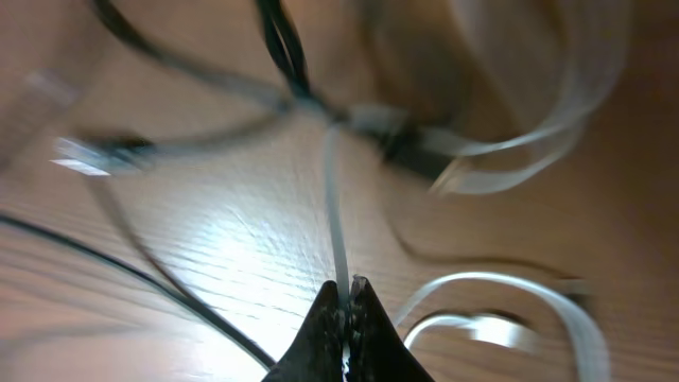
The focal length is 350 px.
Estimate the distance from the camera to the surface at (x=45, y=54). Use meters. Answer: I'd estimate 0.164 m.
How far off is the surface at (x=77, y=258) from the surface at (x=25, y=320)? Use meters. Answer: I get 0.049 m.
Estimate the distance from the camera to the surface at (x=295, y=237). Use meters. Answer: I'd say 0.176 m.
